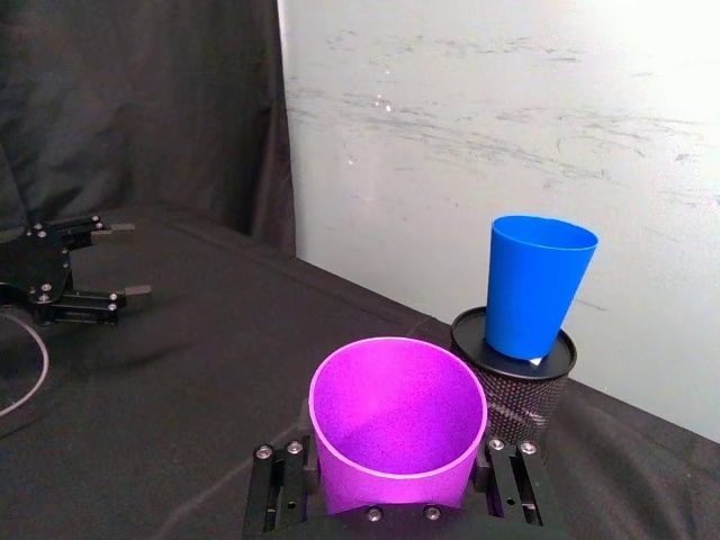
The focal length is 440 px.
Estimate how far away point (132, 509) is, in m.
0.280
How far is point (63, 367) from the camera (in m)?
0.397
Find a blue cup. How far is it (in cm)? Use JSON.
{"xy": [541, 255], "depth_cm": 24.7}
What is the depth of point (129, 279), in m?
0.552
